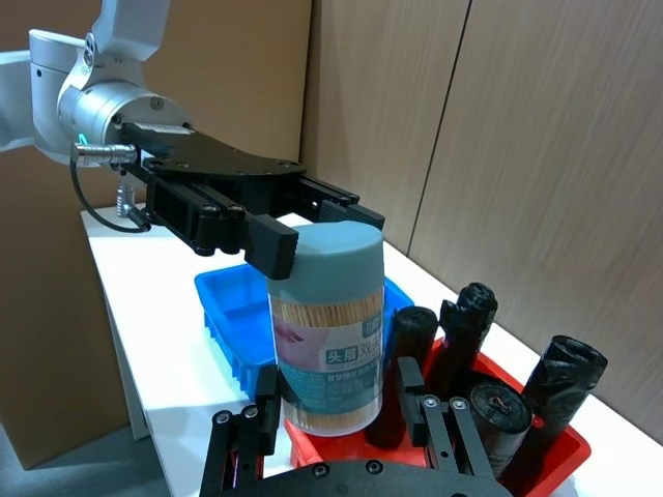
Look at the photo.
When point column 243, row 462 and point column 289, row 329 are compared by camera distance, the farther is point column 289, row 329.
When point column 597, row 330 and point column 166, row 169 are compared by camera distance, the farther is point column 597, row 330.
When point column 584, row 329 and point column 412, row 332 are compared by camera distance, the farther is point column 584, row 329.
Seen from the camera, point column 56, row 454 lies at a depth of 0.99 m.
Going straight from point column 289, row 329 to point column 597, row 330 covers 0.50 m.
